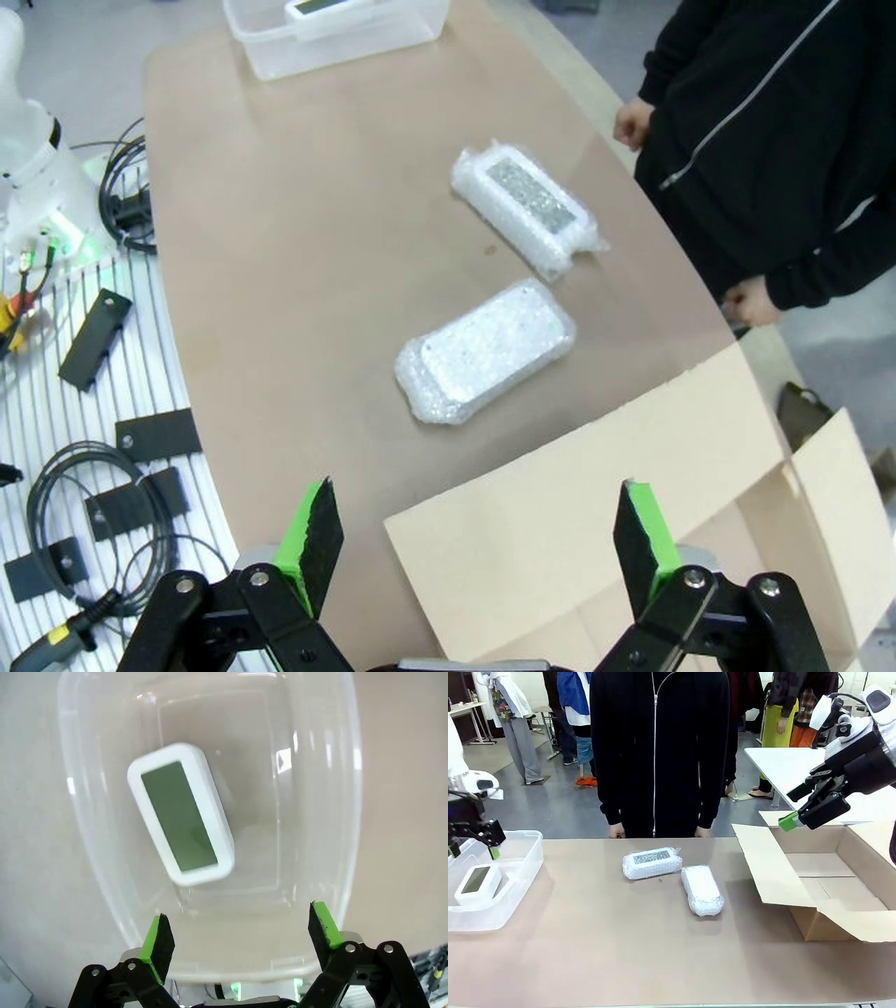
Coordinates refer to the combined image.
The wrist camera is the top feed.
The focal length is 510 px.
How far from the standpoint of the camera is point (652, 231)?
597mm

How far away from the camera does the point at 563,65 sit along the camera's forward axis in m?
1.973

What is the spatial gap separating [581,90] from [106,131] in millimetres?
2011

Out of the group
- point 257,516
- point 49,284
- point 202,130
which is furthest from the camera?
point 49,284

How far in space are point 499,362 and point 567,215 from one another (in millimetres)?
192

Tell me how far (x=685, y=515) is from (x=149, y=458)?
602 mm

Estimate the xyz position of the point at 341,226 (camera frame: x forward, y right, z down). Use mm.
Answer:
(552, -118, -138)

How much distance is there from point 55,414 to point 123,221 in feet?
1.025

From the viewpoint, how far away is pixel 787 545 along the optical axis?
16.29 inches

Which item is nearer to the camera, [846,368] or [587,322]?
[587,322]

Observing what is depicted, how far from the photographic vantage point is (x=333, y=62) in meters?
0.641

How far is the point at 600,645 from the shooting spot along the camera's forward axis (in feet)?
1.421

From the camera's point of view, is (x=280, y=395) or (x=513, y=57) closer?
(x=280, y=395)

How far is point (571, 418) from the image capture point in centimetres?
49.8

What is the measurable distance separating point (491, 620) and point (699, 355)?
0.387 meters

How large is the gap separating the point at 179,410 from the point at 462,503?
44.4cm

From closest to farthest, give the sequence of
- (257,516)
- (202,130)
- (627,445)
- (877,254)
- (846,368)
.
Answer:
(627,445), (257,516), (877,254), (202,130), (846,368)

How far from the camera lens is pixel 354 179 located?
1.895 feet

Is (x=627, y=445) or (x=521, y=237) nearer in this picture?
(x=627, y=445)

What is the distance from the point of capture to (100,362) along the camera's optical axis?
0.602 m

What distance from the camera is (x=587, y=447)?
1.181 feet

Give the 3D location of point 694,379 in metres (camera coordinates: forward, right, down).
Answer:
(0.390, 0.206, 0.026)

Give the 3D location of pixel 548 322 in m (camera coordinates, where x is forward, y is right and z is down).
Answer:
(0.476, 0.095, -0.025)
